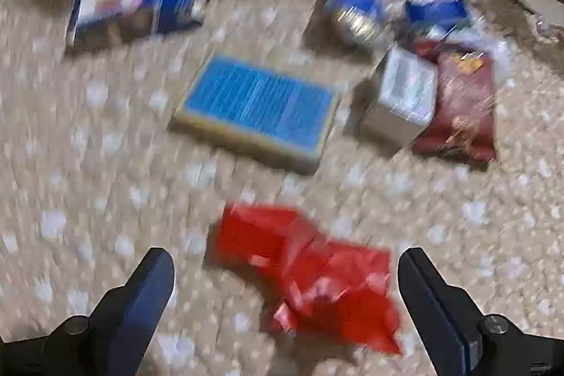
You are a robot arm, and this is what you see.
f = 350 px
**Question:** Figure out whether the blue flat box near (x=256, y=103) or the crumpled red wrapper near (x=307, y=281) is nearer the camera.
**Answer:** Looks like the crumpled red wrapper.

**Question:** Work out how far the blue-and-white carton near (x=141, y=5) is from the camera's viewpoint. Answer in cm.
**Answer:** Estimated at 22.0 cm.

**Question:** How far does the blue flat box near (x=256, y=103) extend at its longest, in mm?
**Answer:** It measures roughly 83 mm.

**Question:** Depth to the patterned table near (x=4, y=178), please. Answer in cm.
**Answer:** That's 17.5 cm.

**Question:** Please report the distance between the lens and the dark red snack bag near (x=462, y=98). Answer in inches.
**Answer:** I'd estimate 8.2 in.

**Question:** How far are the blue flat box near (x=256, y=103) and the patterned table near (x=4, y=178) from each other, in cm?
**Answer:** 17.5 cm or so.

